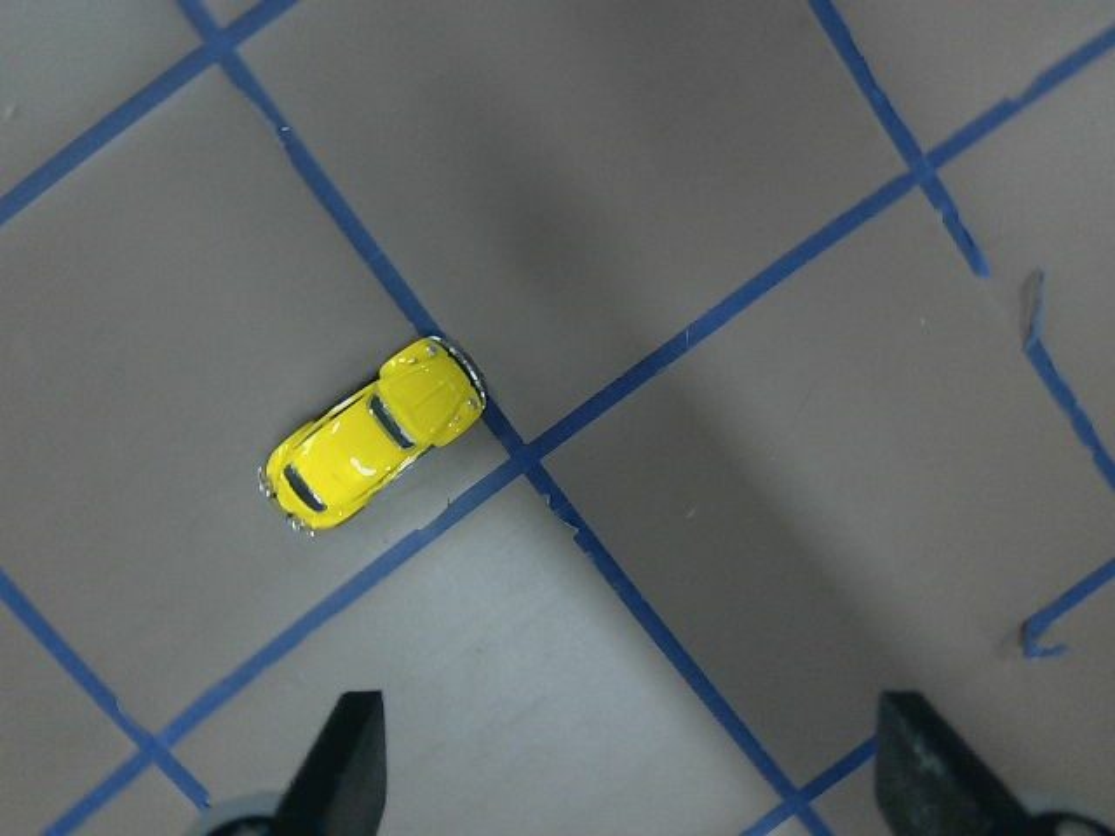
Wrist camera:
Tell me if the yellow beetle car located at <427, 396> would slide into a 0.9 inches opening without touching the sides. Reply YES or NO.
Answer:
NO
